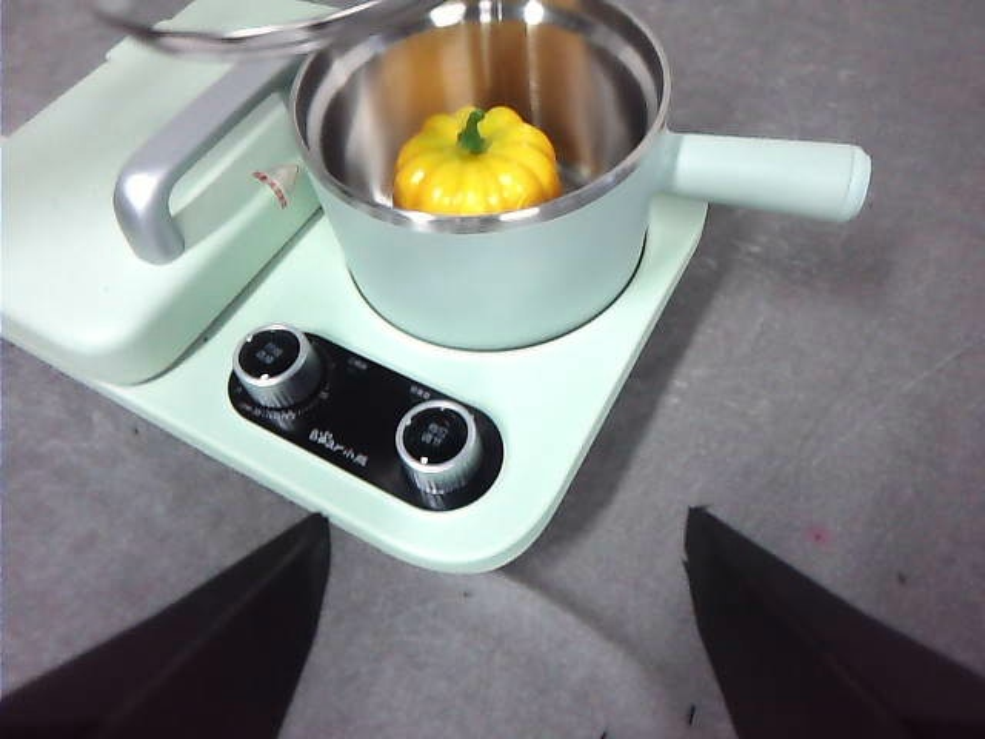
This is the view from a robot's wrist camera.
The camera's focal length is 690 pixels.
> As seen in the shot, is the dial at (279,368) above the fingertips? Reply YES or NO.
YES.
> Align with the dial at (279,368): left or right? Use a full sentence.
To center on the dial at (279,368), the arm must translate left.
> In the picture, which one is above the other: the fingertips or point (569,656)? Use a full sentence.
The fingertips appear above point (569,656) in the picture.
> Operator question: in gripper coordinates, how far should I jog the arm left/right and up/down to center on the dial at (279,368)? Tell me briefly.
You'd move 9.7 centimeters left and 3.6 centimeters down.
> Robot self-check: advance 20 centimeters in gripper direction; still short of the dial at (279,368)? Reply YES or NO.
NO
